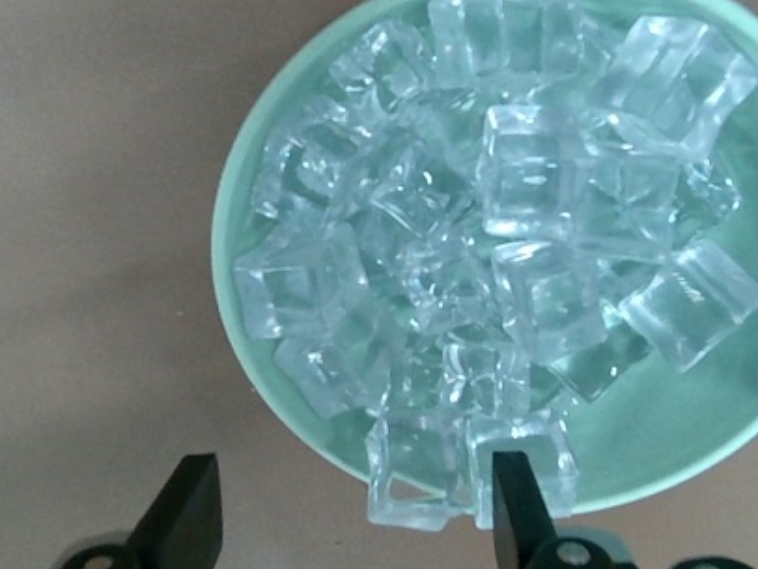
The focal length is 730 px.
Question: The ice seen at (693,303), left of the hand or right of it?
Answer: I'm going with right.

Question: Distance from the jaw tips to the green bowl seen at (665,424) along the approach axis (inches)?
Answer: I'd say 0.3 in.

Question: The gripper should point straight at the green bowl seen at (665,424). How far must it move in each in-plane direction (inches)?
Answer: 2.9 in to the right and 0.4 in up, then it's aligned.

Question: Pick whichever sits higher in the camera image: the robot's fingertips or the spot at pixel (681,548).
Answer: The robot's fingertips are higher in the camera image.

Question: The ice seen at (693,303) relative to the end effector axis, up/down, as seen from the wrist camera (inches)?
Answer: 1.6 in up.

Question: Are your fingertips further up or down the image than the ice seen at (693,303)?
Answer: The fingertips are further down in the image.

